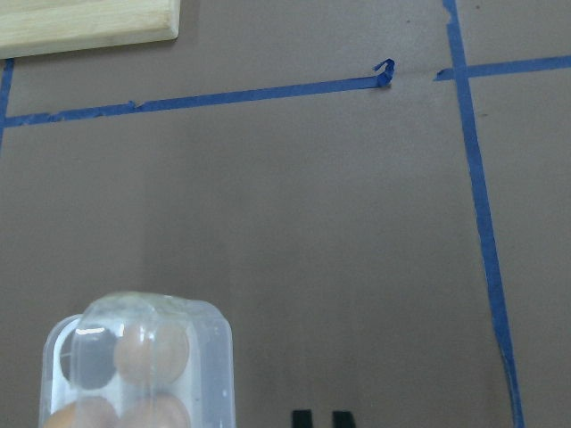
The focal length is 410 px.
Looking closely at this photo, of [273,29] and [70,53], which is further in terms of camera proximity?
[70,53]

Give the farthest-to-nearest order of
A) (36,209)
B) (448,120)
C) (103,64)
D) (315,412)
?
(103,64) → (36,209) → (448,120) → (315,412)

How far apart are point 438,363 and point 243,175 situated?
0.633 ft

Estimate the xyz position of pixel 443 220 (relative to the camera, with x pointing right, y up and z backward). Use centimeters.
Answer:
(11.1, -0.6, -29.3)

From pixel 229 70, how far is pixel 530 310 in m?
0.290

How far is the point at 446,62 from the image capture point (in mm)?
323

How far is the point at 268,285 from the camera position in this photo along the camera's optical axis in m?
0.299

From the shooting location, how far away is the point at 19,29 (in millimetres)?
376

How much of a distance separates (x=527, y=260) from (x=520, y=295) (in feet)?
0.079

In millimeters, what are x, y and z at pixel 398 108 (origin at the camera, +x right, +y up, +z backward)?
(86, 81, -319)

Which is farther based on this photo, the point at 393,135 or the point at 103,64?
the point at 103,64

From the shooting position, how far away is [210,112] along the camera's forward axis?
13.48 inches

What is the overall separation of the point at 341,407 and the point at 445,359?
0.075m

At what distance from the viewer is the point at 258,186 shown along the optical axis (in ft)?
1.049

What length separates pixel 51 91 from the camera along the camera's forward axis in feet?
1.219

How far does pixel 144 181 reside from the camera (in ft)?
1.100

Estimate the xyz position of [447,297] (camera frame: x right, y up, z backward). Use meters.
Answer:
(0.109, -0.057, -0.280)

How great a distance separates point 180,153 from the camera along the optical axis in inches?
13.26

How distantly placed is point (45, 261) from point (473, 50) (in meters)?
0.377

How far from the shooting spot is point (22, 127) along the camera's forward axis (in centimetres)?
36.6

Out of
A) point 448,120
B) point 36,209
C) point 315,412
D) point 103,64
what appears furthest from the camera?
point 103,64

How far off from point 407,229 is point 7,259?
12.49 inches

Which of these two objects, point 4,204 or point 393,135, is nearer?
point 393,135
